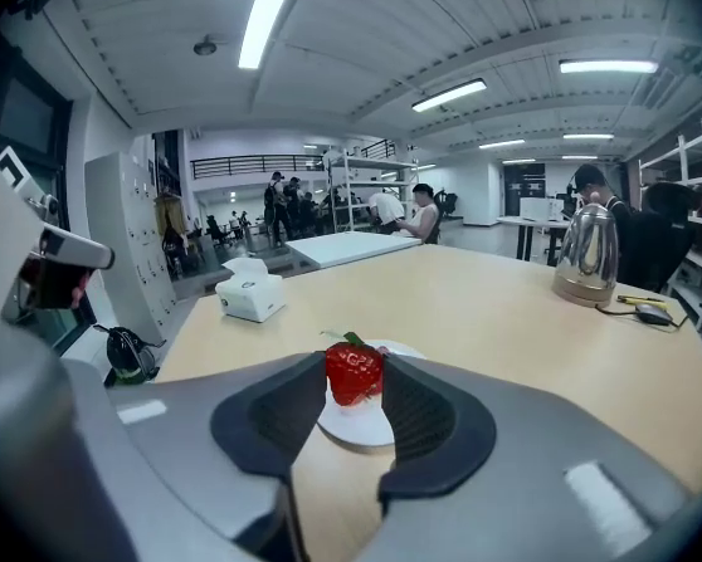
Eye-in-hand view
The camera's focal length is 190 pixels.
For the surface at (366, 92) and the surface at (337, 164), whose distance to the camera is larger?
=> The surface at (337, 164) is deeper.
For the surface at (427, 170) and the surface at (346, 302), whose distance to the camera is larger?
=> The surface at (427, 170) is deeper.
For the surface at (354, 245) and the surface at (425, 113), whose distance to the camera is larger?
=> The surface at (425, 113) is deeper.
what is distance of the surface at (423, 121) to the camera
Roughly is fine.
=> The surface at (423, 121) sits about 3.1 metres away.
